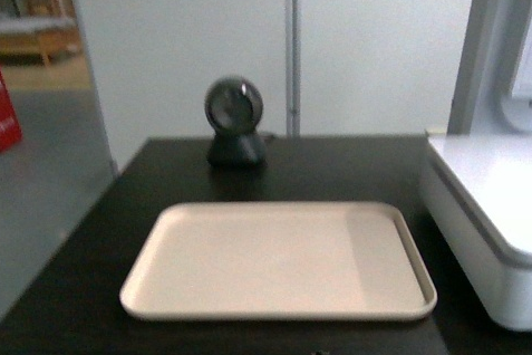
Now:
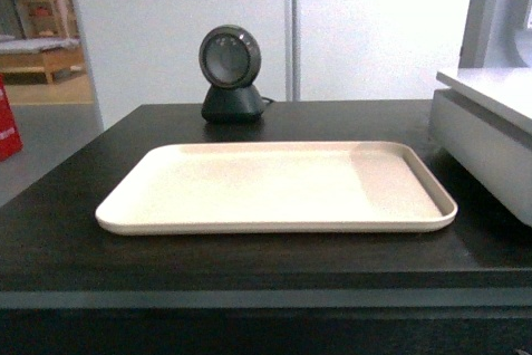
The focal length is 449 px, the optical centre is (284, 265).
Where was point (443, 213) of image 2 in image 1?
[425, 300]
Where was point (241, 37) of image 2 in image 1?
[244, 89]
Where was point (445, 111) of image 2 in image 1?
[432, 182]
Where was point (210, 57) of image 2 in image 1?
[215, 107]
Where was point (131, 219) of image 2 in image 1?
[150, 303]
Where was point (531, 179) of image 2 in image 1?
[497, 286]
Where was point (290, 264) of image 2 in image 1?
[291, 354]
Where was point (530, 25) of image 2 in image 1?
[514, 92]
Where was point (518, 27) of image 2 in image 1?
[503, 91]
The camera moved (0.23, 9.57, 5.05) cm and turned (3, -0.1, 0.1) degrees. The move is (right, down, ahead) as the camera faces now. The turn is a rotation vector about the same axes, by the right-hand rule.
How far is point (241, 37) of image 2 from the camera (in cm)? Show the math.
In image 1: (244, 89)
Lens distortion: small
Without the rotation = (244, 89) rotated by (-3, 0.1, -0.1) degrees = (245, 116)
Disparity in y = 116 - 37 = 79 px
Pixels from centre = 116 - 265 = -149 px
Depth = (focal length × move down - pixels from centre × move ahead) / disparity = (449 × 9.57 - (-149) × 5.05) / 79 = (4296.93 - (-752.45)) / 79 = 5049.38 / 79 = 63.9 cm
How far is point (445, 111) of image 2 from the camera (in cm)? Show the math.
In image 1: (432, 182)
Lens distortion: small
Without the rotation = (432, 182) rotated by (-3, 0.1, -0.1) degrees = (432, 206)
Disparity in y = 206 - 111 = 95 px
Pixels from centre = 206 - 265 = -59 px
Depth = (focal length × move down - pixels from centre × move ahead) / disparity = (449 × 9.57 - (-59) × 5.05) / 95 = (4296.93 - (-297.95)) / 95 = 4594.88 / 95 = 48.4 cm
